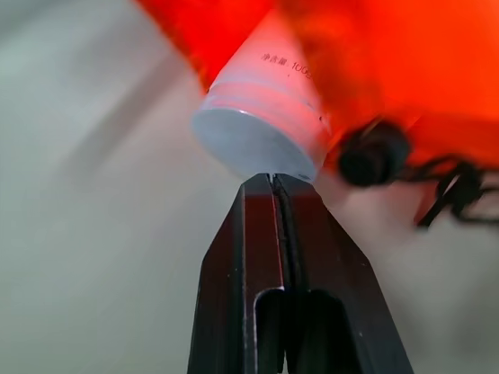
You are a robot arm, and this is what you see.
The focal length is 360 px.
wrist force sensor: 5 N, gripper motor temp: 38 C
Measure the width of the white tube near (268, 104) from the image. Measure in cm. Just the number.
4.0
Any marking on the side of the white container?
Yes, there's a line of small dark printed text on it, including Chinese characters.
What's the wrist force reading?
The wrist force sensor reads 5 N.
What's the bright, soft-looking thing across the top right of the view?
It looks like an orange-red piece of fabric or a bag, with a black cord hanging by it.
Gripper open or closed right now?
Closed, or very nearly.
